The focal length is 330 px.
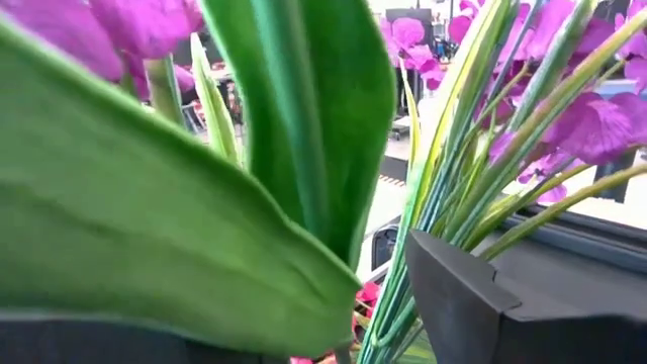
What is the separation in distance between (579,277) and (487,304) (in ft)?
1.212

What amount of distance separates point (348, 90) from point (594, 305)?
0.355 metres

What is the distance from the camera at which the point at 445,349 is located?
7.7 cm

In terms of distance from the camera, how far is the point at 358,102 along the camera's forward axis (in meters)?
0.083

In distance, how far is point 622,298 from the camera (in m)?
0.305

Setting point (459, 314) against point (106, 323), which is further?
point (459, 314)

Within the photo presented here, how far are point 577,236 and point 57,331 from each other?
479 millimetres

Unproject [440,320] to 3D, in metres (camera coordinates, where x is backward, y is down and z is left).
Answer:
(-0.078, 0.033, -0.027)

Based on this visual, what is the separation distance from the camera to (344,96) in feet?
0.268

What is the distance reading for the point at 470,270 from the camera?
0.074 metres

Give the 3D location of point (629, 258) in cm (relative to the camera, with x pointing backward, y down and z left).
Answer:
(-34.4, 7.8, -32.2)

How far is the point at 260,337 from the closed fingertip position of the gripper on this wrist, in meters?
0.057

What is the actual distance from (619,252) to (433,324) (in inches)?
15.57

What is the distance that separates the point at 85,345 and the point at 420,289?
0.250 feet

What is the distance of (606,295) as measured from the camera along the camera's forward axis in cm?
31.0

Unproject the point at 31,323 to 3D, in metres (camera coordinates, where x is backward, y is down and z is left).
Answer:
(-0.035, 0.015, 0.032)

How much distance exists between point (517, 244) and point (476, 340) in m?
0.396

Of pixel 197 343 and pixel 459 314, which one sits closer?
pixel 197 343

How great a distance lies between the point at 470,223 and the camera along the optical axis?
0.130m

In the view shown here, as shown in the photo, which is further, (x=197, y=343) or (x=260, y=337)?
(x=260, y=337)

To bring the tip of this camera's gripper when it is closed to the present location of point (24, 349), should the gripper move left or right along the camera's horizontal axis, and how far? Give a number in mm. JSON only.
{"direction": "left", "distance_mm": 43}

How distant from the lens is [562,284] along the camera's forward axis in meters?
0.329

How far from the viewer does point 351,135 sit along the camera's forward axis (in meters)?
0.085

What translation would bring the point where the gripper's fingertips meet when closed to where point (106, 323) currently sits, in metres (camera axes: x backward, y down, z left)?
(0.075, -0.004, 0.034)
